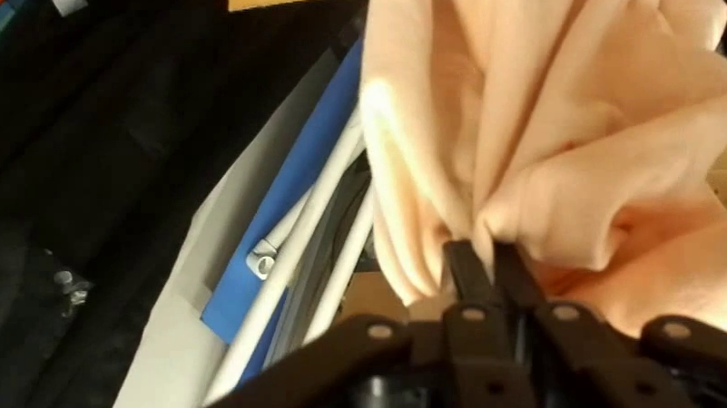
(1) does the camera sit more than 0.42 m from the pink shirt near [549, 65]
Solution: No
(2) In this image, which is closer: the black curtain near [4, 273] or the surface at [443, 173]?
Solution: The surface at [443, 173]
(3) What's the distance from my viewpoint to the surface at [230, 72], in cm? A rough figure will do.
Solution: 99 cm
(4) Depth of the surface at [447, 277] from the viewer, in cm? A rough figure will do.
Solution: 15 cm
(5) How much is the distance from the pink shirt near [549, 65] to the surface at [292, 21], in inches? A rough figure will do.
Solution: 39 in
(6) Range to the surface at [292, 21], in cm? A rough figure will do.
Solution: 111 cm
